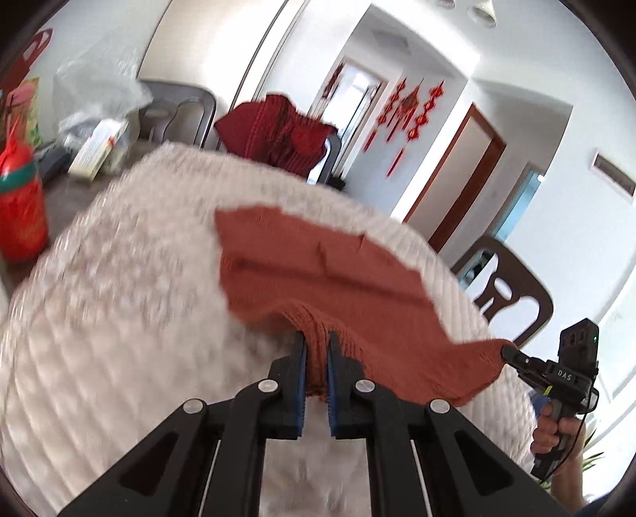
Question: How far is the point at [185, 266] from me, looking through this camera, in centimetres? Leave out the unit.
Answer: 24.3

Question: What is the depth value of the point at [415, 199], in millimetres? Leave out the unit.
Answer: 2412

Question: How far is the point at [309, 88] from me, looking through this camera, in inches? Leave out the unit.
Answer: 61.2

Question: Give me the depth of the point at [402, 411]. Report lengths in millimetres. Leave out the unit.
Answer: 65

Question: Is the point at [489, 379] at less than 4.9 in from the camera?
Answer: no

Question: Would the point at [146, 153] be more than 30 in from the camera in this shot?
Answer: no

